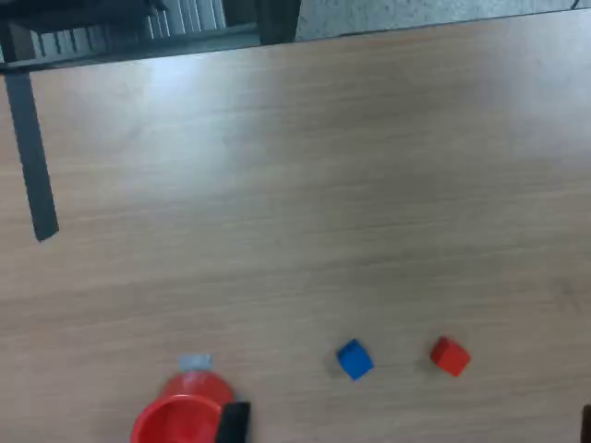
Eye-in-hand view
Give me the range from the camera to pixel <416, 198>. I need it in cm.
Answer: 55
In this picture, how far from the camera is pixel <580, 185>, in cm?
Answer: 56
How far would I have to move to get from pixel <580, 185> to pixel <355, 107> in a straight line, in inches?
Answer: 9
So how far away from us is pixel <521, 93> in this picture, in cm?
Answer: 54
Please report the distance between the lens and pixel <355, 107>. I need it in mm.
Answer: 540
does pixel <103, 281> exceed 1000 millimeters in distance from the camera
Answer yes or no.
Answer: no
